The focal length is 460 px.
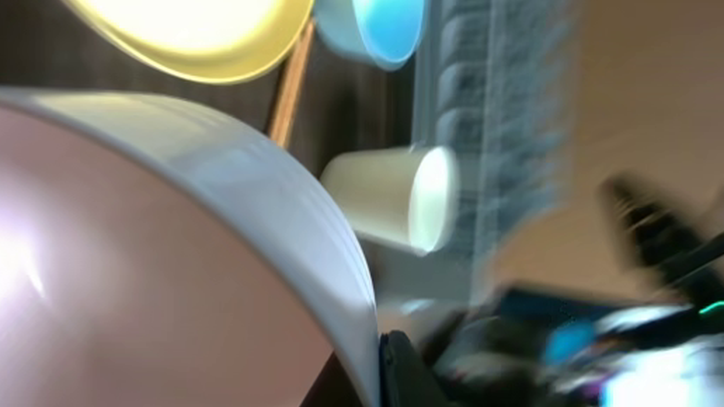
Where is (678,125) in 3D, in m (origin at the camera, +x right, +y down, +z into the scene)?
(0.595, -0.146, 0.835)

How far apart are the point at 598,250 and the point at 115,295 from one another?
1001mm

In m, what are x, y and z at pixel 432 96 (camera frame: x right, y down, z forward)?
(0.064, -0.097, 0.410)

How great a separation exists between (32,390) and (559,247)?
101.2cm

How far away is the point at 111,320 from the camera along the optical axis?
0.131 meters

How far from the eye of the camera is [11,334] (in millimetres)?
117

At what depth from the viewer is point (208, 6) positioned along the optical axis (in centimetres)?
24.0

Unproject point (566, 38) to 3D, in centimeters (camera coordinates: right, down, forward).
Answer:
(40.0, -32.3, 87.4)

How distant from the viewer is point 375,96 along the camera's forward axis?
40.8 centimetres

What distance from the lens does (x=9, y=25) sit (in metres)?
0.167

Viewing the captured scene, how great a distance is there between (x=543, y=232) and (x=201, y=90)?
0.902 m

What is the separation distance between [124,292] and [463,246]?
1.097ft

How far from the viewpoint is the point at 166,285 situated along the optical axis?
0.431 ft

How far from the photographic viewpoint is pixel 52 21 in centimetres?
17.9

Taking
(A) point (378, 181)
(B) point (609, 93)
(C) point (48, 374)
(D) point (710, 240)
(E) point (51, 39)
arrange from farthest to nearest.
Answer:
(B) point (609, 93)
(D) point (710, 240)
(A) point (378, 181)
(E) point (51, 39)
(C) point (48, 374)

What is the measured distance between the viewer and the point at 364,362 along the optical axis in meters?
0.071

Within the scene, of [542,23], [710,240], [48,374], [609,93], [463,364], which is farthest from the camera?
[609,93]

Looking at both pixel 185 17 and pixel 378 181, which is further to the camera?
pixel 378 181

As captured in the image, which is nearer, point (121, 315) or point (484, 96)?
point (121, 315)

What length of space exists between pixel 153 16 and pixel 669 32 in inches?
36.19

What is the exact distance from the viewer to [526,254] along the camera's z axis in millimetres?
1025

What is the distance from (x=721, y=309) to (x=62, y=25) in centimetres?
48.3

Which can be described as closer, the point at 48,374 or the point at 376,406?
the point at 376,406
